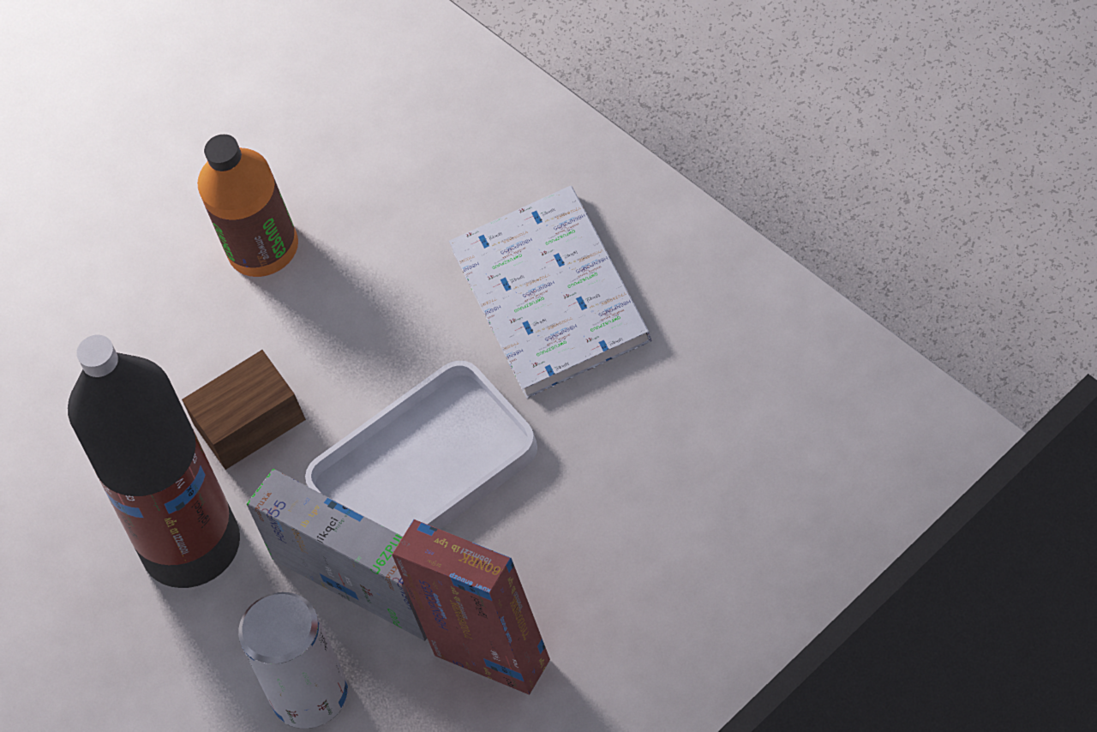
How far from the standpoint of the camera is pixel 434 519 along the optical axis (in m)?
3.974

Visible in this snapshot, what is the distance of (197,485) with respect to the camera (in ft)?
12.817

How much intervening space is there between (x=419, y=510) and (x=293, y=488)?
129 millimetres

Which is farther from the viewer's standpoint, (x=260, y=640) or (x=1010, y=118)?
(x=1010, y=118)

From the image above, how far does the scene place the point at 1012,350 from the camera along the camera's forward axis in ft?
15.712

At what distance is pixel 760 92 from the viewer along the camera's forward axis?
5016 mm

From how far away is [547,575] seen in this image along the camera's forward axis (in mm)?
3947

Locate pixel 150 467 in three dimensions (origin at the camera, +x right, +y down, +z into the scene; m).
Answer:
(-0.324, 0.083, 3.844)

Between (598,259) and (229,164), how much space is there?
329mm

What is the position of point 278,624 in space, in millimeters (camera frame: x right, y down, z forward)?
(-219, 209, 3826)

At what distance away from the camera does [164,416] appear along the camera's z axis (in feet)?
12.523

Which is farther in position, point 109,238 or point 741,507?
point 109,238

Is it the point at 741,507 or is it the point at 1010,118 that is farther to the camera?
the point at 1010,118

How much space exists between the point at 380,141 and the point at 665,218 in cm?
28.1

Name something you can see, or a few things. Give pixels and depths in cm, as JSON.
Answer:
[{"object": "block", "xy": [243, 409], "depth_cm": 403.9}, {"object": "tray", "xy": [428, 452], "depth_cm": 402.9}]

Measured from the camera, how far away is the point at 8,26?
4.363 metres

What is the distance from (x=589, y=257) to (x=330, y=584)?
374 mm

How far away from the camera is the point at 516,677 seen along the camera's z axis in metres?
3.870
